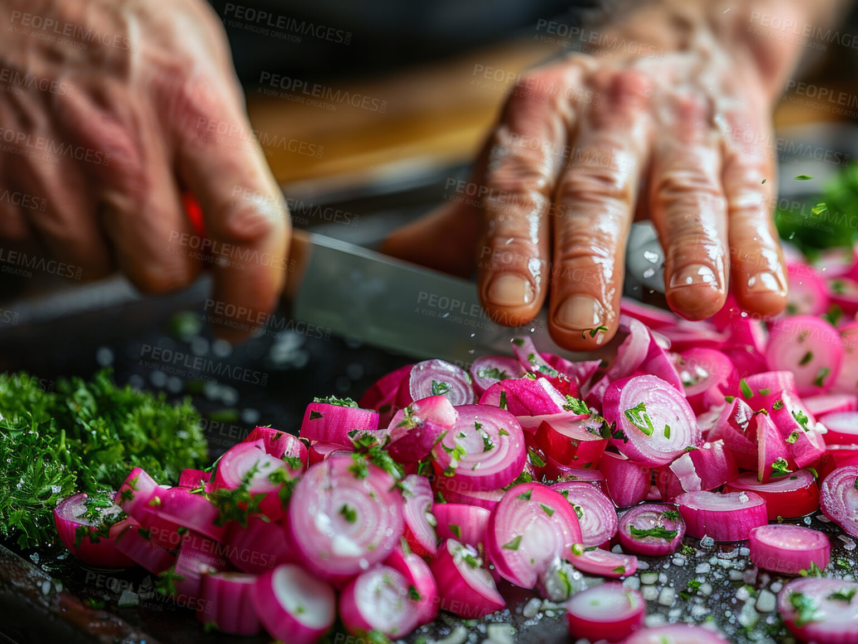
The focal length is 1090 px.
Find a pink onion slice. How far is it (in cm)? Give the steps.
Pixel: (345, 517)
Edge pixels: (316, 572), (370, 463)
Span in the image = √((370 - 316)² + (572 - 463)²) = 122 px
Actual span ≈ 3.3 cm
Distance = focal length · actual span / span in the image = 1090 · 3.3 / 122 = 29.5 cm
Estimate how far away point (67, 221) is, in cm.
43.8
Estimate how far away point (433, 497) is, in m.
0.32
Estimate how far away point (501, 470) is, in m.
0.32
